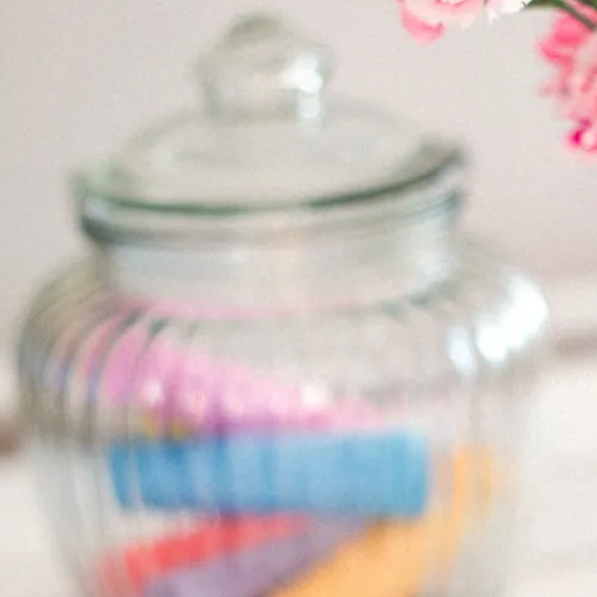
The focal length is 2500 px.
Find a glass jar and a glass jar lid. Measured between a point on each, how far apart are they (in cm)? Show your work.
Glass jar: at (281, 383), depth: about 64.9 cm
Glass jar lid: at (265, 148), depth: about 65.9 cm
Gap across the image: about 6.3 cm
Depth gap = 65.9 - 64.9 = 1.0 cm
Straight-line distance = sqrt(gap across the image^2 + depth gap^2) = sqrt(6.3^2 + 1.0^2) = 6.4 cm
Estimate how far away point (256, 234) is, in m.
0.638
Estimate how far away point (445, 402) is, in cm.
66.2
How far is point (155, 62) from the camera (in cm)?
82.6
